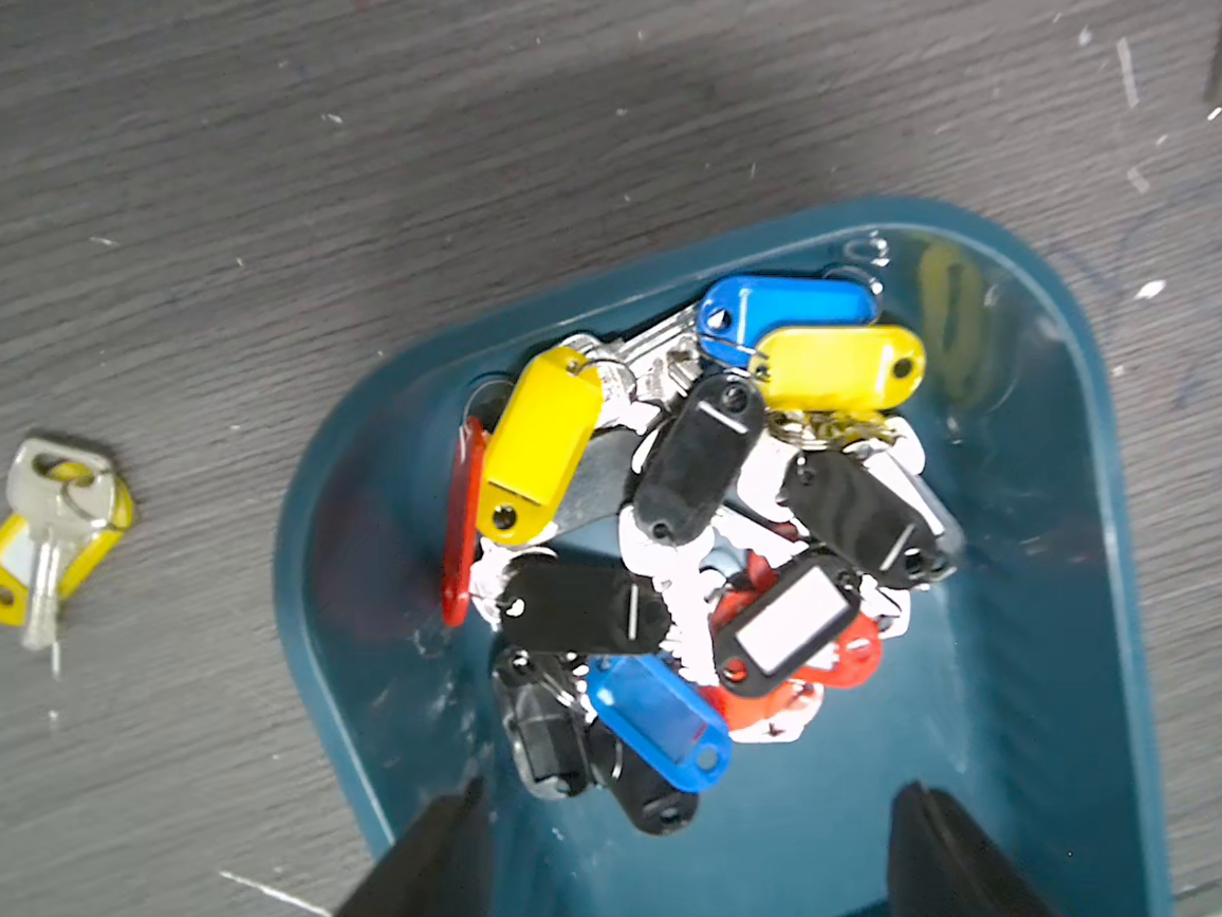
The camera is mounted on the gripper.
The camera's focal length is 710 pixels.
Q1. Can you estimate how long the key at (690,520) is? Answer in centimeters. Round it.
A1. about 5 cm

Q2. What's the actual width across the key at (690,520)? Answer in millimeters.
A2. about 22 mm

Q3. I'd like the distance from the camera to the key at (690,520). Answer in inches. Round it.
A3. about 7 in

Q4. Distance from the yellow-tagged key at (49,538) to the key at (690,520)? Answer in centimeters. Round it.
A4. about 16 cm

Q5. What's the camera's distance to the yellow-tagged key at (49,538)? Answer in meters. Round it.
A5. about 0.18 m

